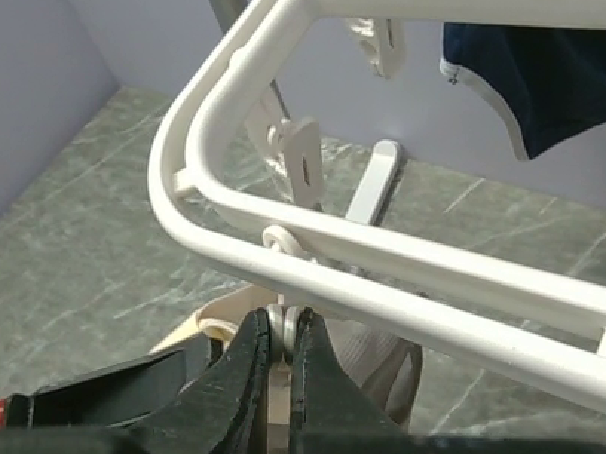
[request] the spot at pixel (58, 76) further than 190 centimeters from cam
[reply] No
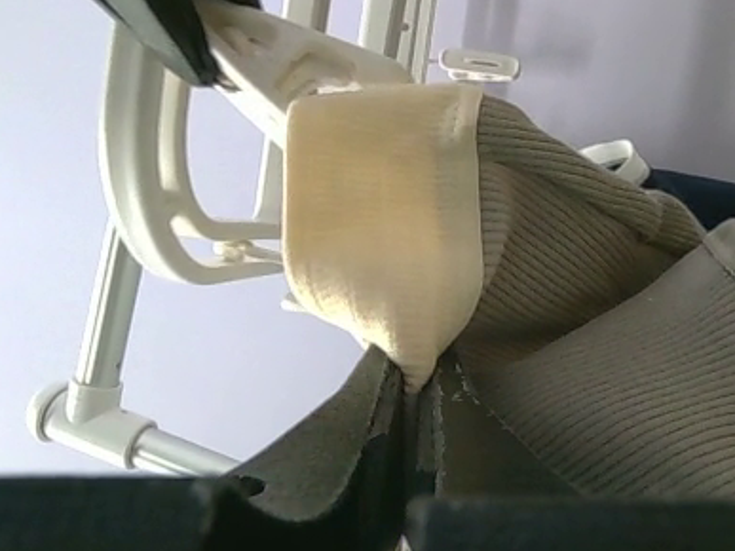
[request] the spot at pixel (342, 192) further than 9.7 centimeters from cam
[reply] Yes
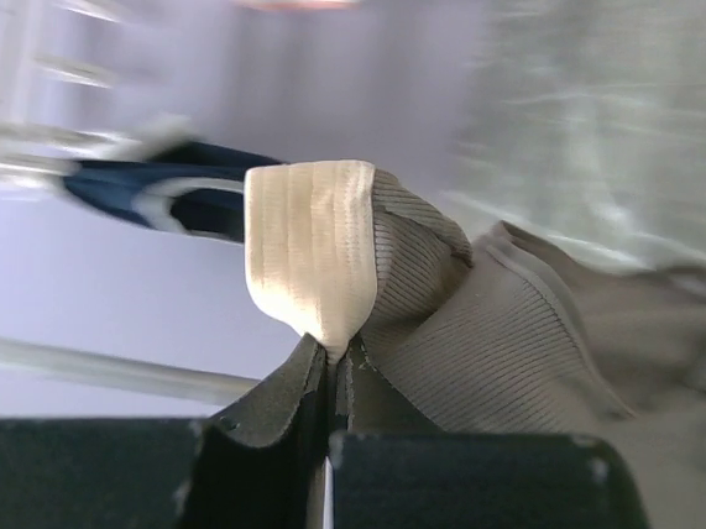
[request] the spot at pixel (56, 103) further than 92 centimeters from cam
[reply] No
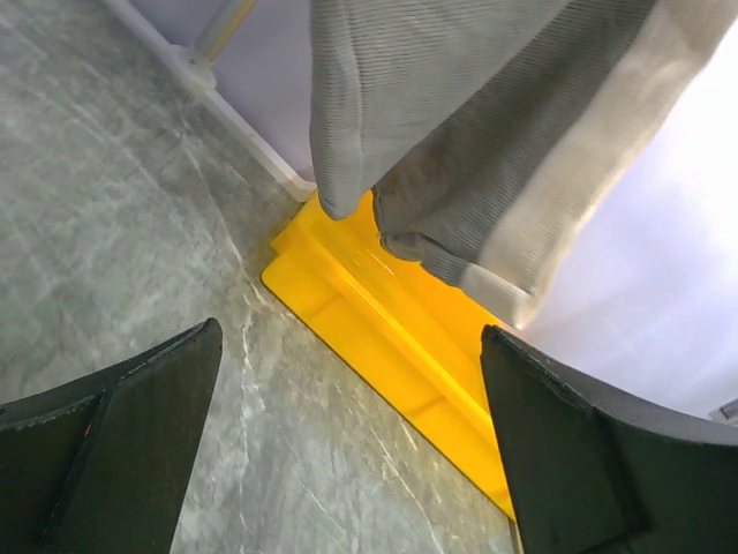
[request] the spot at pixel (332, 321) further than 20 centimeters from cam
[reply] Yes
